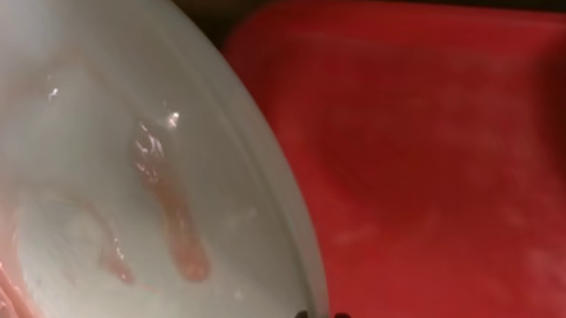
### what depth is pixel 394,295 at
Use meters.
0.217

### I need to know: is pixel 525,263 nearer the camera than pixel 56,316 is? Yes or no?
No.

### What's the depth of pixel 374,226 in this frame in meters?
0.218

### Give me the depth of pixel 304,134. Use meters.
0.231

